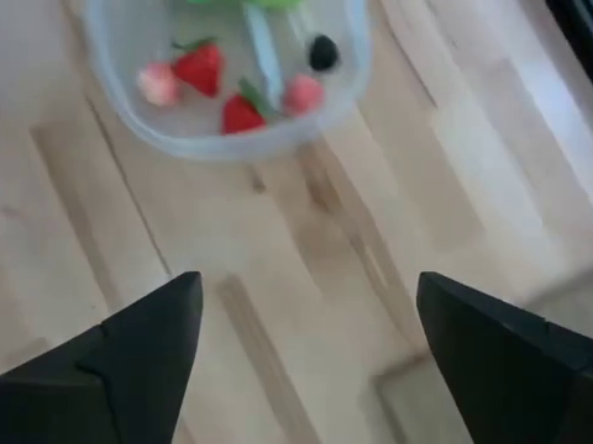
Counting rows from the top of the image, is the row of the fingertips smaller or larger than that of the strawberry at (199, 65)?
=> Larger.
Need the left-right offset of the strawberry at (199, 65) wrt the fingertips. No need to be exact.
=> 7 centimetres left.
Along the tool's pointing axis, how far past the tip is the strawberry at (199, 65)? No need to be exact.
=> 19 centimetres.
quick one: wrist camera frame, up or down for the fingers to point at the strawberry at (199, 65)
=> Up.
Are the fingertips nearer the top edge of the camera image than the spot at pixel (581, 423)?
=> Yes.
